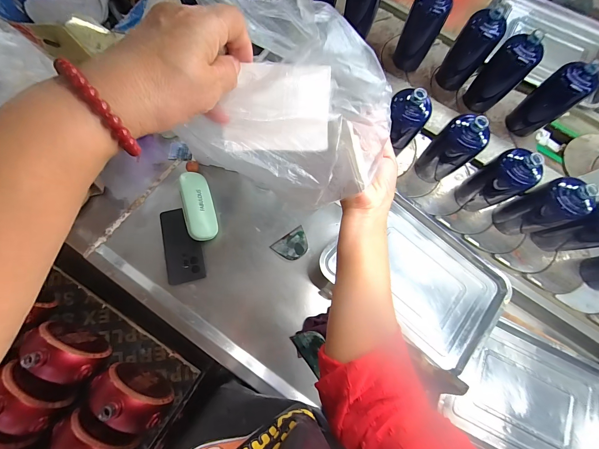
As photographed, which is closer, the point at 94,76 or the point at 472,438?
the point at 94,76

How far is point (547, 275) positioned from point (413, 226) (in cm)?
32.5

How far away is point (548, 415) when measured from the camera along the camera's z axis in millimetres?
570

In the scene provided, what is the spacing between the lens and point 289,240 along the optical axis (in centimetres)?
63.4

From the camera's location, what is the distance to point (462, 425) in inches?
21.48

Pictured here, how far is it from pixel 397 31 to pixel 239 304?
848 mm

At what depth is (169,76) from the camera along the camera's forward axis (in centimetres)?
16.6

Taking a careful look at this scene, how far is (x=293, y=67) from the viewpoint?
233mm

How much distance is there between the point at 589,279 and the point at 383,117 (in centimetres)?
71.9

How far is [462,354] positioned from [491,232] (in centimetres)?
28.7

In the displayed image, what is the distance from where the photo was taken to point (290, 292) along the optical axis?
0.603 meters

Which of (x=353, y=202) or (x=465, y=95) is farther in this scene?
(x=465, y=95)

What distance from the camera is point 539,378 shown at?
59.1cm

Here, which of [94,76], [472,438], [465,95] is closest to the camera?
[94,76]

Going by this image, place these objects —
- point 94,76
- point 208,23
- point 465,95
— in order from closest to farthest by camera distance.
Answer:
point 94,76, point 208,23, point 465,95

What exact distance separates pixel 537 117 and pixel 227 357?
0.897 m

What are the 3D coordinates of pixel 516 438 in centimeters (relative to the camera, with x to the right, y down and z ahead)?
(42.3, 41.7, 54.3)

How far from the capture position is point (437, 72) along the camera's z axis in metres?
0.772

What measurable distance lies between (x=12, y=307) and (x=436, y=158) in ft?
2.257

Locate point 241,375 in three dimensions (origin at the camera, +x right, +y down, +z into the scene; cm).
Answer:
(-11.2, 29.3, 54.6)

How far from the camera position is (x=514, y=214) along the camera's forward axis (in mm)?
637

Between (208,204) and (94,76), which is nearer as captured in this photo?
(94,76)

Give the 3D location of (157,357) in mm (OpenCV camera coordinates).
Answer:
(-306, 287, 611)
